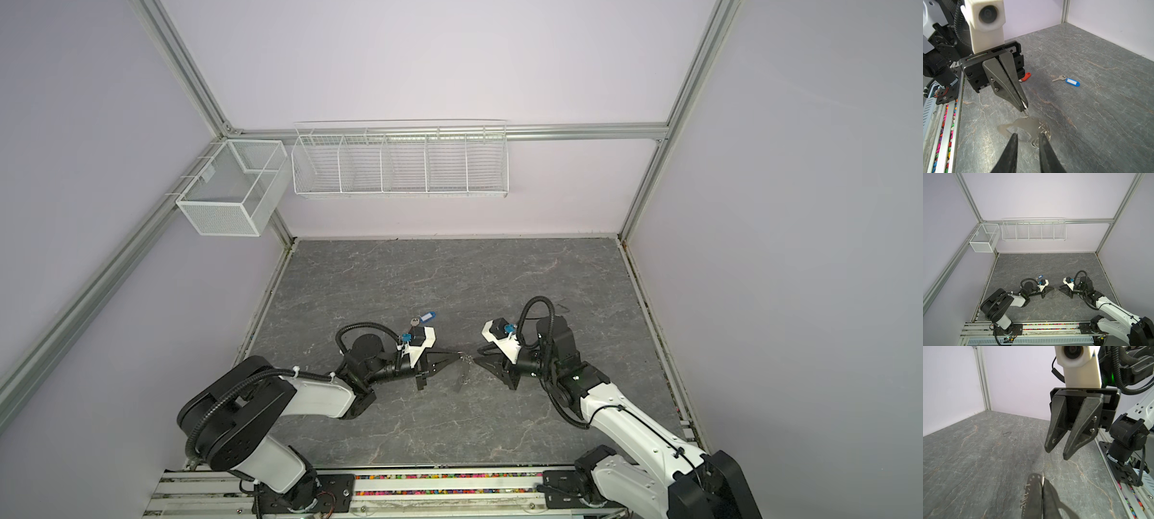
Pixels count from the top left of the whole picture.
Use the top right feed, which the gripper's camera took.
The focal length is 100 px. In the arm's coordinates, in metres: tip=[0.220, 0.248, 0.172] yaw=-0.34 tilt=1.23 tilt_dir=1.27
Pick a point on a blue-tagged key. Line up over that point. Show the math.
Blue-tagged key: at (1071, 82)
Spot straight below the gripper: (1035, 162)
Gap right in the image ~ 0.139 m
Gap up in the image ~ 0.205 m
Image right, in the arm's axes = (cos(yaw), sin(yaw)) = (cos(-0.34), sin(-0.34)) = (0.943, -0.333)
Image up, in the arm's axes = (-sin(yaw), cos(yaw)) = (0.333, 0.943)
Move = gap right * image right + gap up * image up = 0.139 * (0.943, -0.333) + 0.205 * (0.333, 0.943) = (0.199, 0.147) m
Target = tip + move = (0.220, 0.248) + (0.199, 0.147) = (0.419, 0.395) m
Length of the move = sqrt(0.199**2 + 0.147**2) = 0.247 m
Lined up to begin with (within 0.02 m)? 0.247 >= 0.02, so no
